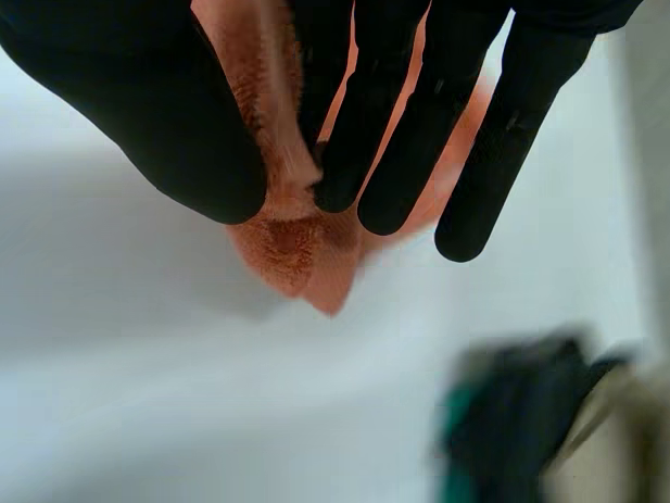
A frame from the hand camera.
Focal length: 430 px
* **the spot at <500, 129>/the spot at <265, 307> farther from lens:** the spot at <265, 307>
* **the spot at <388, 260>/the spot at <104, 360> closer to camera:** the spot at <104, 360>
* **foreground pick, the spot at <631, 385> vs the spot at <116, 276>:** the spot at <116, 276>
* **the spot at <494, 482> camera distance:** 27.2 cm
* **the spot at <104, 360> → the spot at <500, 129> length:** 19.4 cm
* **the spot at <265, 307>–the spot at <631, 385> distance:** 25.7 cm
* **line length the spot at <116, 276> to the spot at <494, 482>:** 25.5 cm
